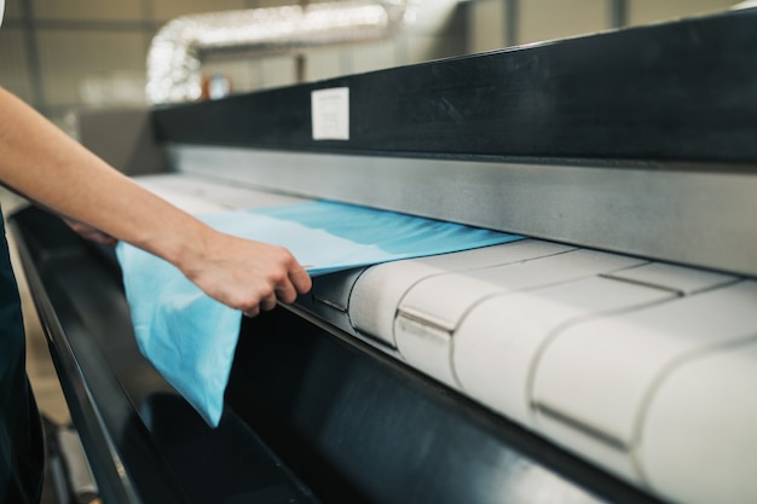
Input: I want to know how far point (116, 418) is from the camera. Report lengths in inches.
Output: Depth: 40.7 inches.
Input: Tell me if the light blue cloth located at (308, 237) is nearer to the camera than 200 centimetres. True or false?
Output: true
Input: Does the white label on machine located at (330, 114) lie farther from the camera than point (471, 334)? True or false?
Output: true
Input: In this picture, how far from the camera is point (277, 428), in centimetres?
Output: Depth: 104.9 centimetres.
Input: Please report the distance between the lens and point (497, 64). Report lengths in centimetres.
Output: I'd estimate 94.2 centimetres.
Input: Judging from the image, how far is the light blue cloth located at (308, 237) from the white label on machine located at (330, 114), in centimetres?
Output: It comes to 24.7 centimetres.
